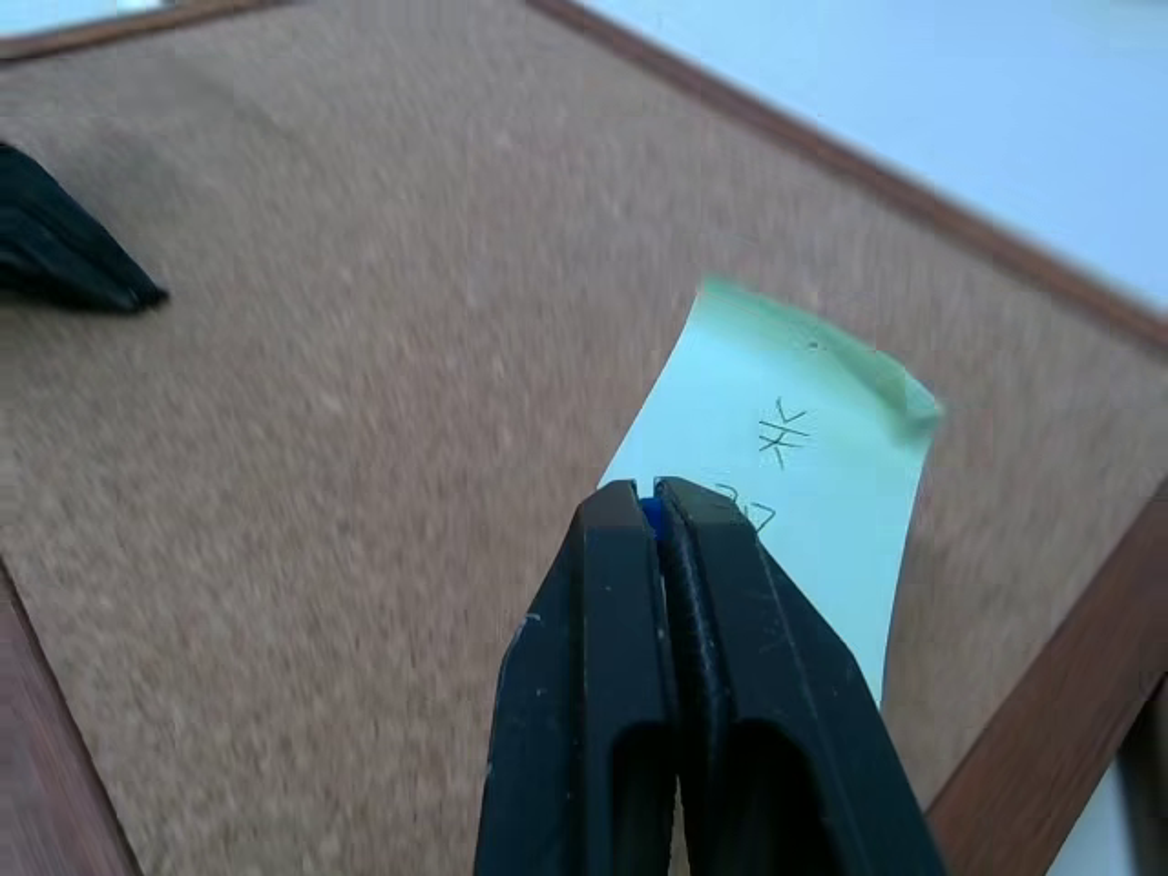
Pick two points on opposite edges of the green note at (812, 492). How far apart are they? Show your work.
True size ~ 5.8 cm
Opposite edges: (643, 405), (904, 540)
Size in the image = sqrt((904 - 643)**2 + (540 - 405)**2) = 294 px
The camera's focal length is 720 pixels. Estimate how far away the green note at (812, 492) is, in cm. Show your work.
Depth = focal length * true size / size in the image = 720 * 5.8 / 294 = 14.2 cm
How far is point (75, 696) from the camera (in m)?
0.124
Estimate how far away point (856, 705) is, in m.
0.061
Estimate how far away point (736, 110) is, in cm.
27.6
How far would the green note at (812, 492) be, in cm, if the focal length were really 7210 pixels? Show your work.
Depth = focal length * true size / size in the image = 7210 * 5.8 / 294 = 142.2 cm
